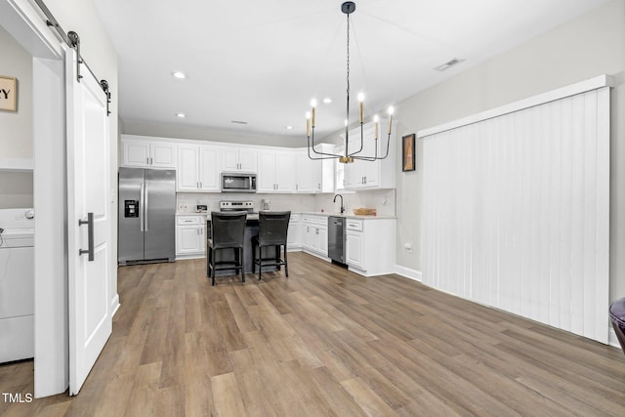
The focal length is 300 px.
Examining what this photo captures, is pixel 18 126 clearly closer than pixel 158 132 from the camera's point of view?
Yes

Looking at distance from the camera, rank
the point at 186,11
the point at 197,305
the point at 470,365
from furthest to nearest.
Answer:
the point at 197,305 > the point at 186,11 > the point at 470,365

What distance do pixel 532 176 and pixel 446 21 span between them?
1673 mm

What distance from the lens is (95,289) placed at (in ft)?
6.75

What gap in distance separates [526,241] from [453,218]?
0.89 meters

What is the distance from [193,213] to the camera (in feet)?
20.3

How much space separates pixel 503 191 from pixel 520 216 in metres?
0.31

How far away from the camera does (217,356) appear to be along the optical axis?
85.5 inches

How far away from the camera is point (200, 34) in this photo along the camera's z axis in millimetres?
2906

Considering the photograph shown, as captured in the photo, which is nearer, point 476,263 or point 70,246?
point 70,246

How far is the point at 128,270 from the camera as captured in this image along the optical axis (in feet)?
16.1

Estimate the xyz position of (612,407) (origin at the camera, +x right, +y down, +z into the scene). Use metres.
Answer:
(1.65, 1.09, 1.63)

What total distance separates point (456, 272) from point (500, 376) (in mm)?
1870

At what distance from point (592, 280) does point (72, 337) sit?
12.5 ft

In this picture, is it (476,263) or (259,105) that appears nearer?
(476,263)

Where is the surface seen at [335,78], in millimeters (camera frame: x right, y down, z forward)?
(306, -1731, 3955)

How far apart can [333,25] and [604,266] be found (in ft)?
10.1

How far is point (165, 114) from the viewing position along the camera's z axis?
5.52 meters

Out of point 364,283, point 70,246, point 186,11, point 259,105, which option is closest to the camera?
point 70,246

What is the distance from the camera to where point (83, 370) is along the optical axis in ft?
5.94

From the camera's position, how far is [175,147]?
19.5 ft

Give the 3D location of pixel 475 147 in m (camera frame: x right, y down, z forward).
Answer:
(1.91, -0.71, 3.48)

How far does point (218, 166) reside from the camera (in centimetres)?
631
